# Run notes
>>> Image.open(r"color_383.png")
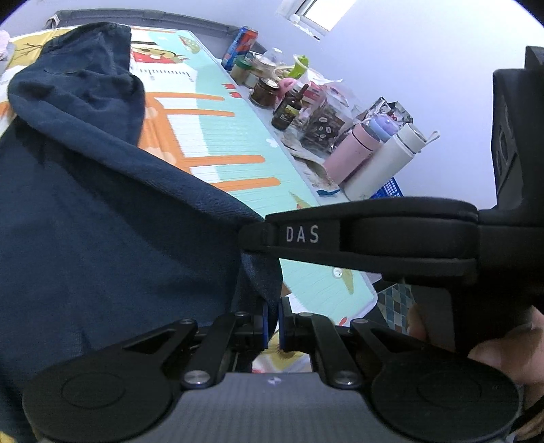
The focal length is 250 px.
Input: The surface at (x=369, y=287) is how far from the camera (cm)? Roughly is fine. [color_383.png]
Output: 46
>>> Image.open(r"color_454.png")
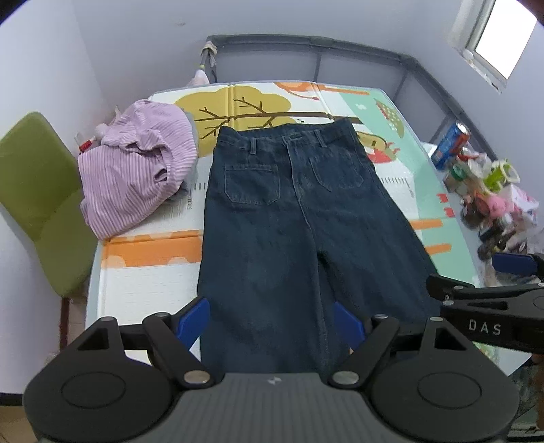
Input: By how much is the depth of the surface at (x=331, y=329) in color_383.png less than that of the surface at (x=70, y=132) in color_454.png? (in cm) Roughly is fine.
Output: 116
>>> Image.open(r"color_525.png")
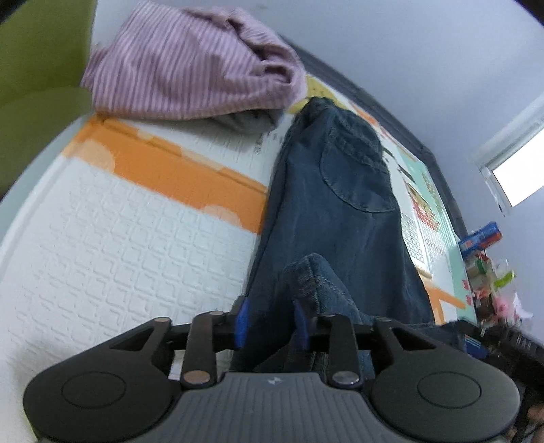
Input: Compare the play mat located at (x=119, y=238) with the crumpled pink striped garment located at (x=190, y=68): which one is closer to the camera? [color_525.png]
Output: play mat
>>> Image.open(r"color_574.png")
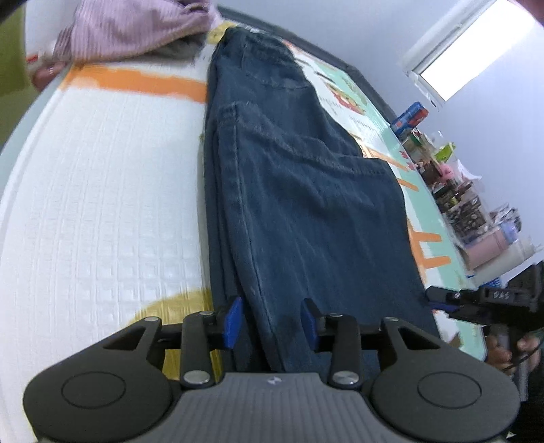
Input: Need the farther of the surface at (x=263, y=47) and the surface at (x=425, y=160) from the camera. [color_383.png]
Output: surface at (x=263, y=47)
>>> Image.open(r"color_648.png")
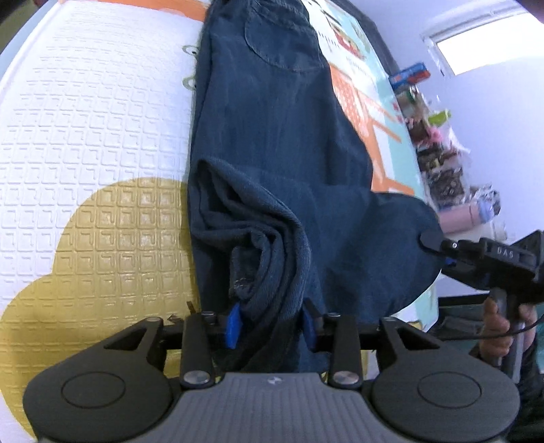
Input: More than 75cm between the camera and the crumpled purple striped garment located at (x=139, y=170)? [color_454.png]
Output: No
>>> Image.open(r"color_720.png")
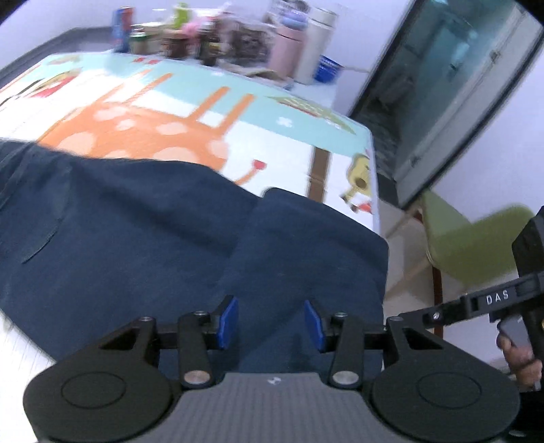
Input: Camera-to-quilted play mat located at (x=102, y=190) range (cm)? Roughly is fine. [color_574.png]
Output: 19
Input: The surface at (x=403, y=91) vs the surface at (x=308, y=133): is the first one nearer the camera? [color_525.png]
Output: No
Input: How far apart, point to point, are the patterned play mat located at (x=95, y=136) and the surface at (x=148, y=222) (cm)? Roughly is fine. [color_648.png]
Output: 8
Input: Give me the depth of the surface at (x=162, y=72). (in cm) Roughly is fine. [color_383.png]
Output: 50
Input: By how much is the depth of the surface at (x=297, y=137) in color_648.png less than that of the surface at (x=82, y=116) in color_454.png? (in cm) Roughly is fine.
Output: 108
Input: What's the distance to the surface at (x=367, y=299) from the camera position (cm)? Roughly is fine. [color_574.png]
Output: 24
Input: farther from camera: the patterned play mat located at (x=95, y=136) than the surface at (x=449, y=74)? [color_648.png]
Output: No
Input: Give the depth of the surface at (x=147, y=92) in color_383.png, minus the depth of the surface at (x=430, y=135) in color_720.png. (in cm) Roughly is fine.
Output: -105
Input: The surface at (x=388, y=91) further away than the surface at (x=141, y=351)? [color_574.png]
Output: Yes
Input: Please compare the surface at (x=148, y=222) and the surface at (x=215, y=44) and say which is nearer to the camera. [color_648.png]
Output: surface at (x=148, y=222)
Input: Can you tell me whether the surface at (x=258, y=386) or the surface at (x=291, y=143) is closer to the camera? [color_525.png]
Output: surface at (x=258, y=386)
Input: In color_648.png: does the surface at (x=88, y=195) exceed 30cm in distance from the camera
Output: No
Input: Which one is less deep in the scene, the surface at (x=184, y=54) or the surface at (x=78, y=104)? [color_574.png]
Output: surface at (x=78, y=104)
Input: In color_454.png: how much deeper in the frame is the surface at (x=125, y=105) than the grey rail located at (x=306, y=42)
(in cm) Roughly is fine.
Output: 22
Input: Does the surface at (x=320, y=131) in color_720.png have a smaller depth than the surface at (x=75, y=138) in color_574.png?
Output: No
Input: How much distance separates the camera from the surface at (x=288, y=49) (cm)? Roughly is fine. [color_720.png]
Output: 56
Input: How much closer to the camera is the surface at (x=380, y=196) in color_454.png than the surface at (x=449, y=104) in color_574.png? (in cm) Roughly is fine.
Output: 63
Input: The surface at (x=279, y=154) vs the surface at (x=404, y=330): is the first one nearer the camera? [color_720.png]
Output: No
